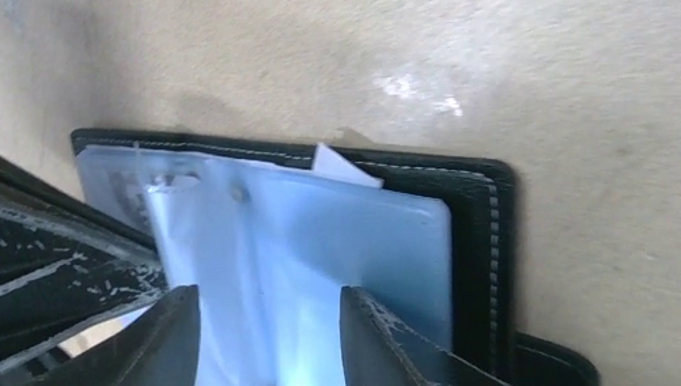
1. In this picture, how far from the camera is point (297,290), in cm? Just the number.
16.3
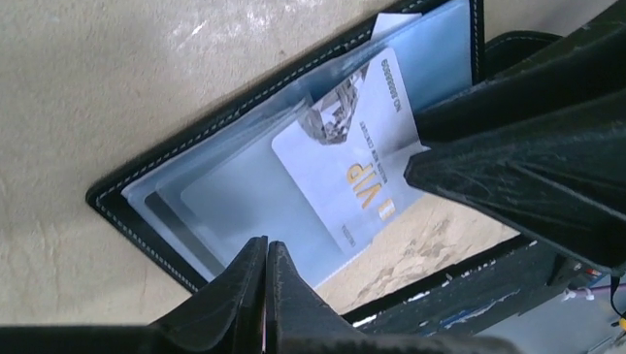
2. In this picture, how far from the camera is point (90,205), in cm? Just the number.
13.4
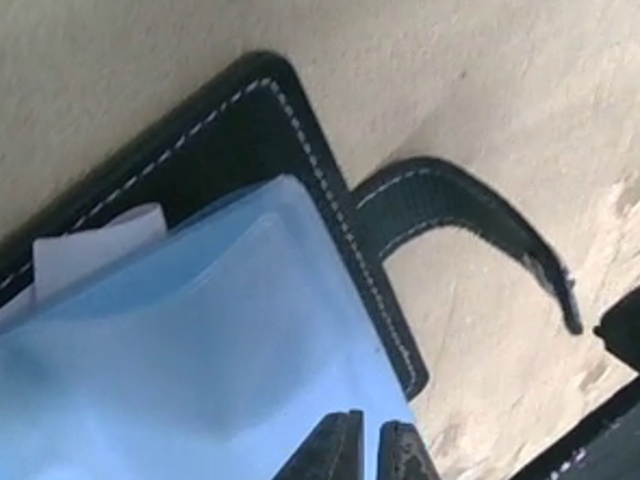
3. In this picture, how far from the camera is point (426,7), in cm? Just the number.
15.9
